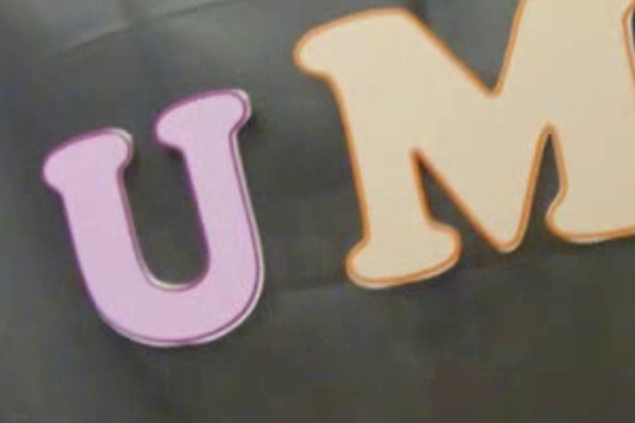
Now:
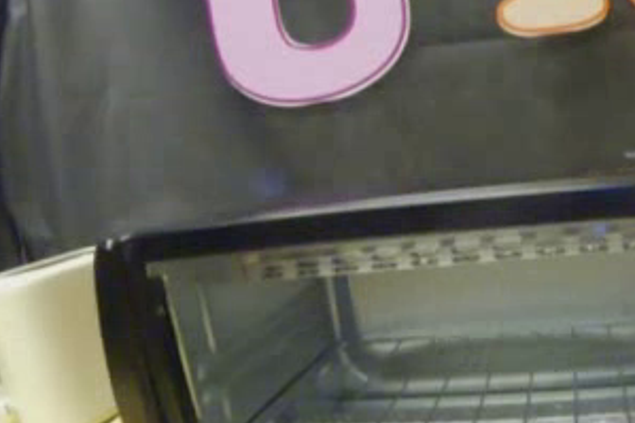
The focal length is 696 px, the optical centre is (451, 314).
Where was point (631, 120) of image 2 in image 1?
[493, 358]
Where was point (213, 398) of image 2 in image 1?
out of view
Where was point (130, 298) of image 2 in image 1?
out of view
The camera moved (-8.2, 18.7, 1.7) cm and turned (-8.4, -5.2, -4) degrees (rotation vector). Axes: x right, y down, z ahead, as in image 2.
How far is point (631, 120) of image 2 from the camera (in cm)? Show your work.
In image 1: (493, 358)
Lens distortion: too large to triangulate
Depth by eye: about 68.9 cm
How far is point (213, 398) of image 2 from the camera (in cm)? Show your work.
In image 1: out of view, so can't triangulate
Depth by eye: about 30.4 cm
